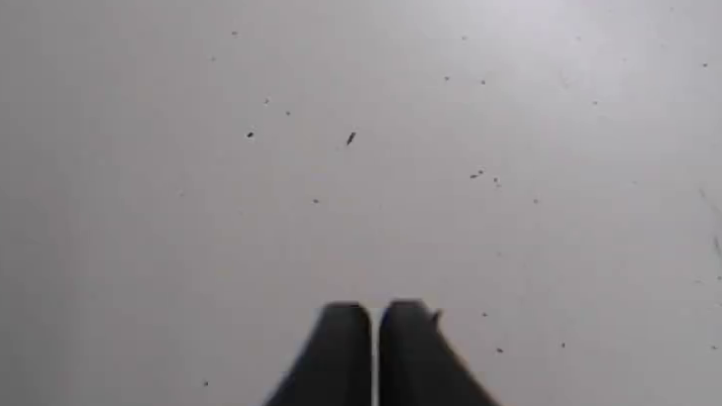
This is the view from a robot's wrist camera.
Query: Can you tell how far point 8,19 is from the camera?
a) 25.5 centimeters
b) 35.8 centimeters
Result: a
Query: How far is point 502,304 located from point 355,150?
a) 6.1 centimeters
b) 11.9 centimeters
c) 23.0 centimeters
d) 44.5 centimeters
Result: a
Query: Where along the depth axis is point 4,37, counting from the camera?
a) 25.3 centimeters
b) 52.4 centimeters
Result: a
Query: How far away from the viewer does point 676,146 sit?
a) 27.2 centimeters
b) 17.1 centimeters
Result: a
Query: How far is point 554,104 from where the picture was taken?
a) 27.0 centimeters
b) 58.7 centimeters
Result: a
